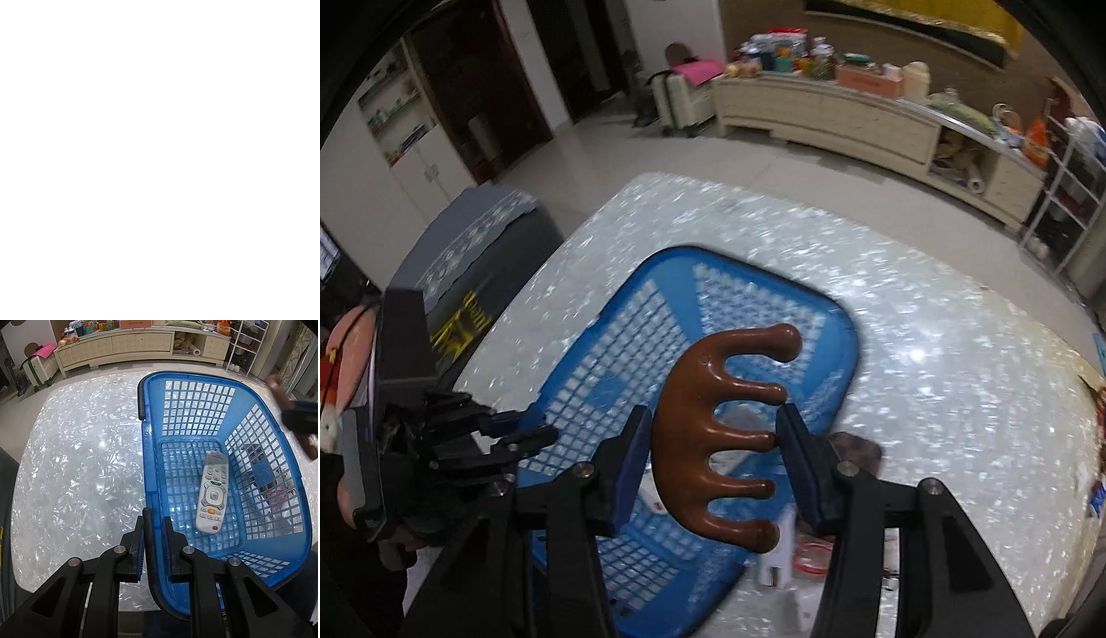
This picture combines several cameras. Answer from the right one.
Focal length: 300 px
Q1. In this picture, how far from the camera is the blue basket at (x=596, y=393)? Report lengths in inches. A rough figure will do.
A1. around 9 in

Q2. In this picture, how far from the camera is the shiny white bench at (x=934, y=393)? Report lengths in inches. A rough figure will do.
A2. around 11 in

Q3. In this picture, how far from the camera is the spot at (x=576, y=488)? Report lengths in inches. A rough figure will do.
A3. around 3 in

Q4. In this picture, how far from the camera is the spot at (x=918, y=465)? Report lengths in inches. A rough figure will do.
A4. around 10 in

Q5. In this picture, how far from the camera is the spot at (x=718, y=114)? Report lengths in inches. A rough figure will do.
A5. around 56 in

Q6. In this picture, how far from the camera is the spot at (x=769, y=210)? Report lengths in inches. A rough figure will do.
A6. around 18 in

